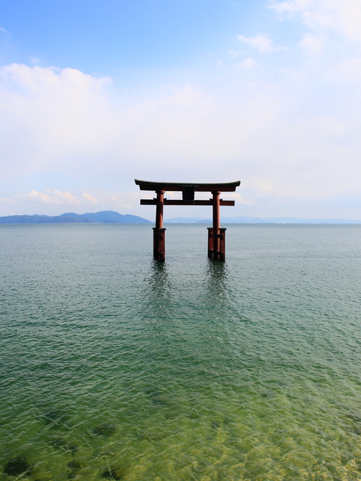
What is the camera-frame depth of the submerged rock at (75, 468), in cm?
565.2
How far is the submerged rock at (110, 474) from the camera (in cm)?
552.0
